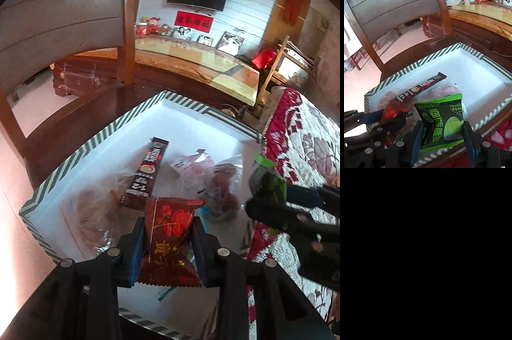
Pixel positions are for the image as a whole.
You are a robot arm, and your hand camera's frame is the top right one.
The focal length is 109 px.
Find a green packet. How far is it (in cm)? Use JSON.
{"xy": [442, 120], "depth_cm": 11.0}
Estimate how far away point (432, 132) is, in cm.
11.0
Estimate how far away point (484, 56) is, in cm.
24.8
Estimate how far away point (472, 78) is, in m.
0.254
